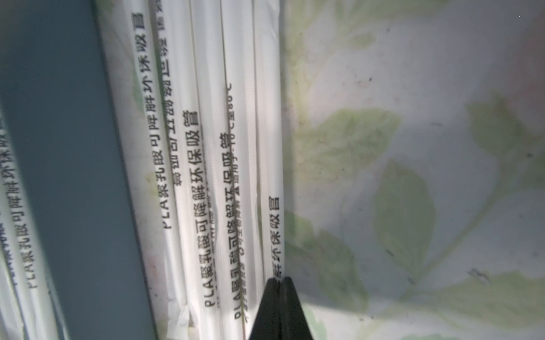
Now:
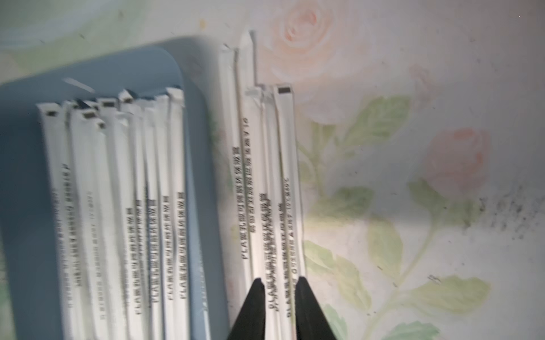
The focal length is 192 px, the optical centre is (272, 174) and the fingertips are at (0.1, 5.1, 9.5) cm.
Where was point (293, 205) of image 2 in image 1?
[242, 138]
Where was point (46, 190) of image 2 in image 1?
out of view
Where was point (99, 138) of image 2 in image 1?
out of view
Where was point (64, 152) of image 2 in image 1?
out of view
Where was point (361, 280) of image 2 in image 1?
[356, 270]
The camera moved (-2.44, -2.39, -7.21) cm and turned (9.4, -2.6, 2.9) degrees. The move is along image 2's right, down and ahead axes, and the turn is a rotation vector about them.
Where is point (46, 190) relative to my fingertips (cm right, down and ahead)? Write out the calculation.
Same point in image 1: out of view, so can't triangulate
Depth ≈ 18.9 cm
Right of the camera ≈ -22.4 cm
Down from the camera ≈ 1.5 cm
From the fingertips = (right, down, depth) - fingertips = (-22.4, 1.5, 18.9) - (0.1, 5.1, 9.5) = (-22.5, -3.6, 9.4) cm
Between the fingers? no
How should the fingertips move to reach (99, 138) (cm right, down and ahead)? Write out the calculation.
Same point in image 1: out of view, so can't triangulate
Depth ≈ 18.2 cm
Right of the camera ≈ -16.6 cm
Down from the camera ≈ -3.2 cm
From the fingertips = (right, down, depth) - fingertips = (-16.6, -3.2, 18.2) - (0.1, 5.1, 9.5) = (-16.7, -8.3, 8.7) cm
Between the fingers? no
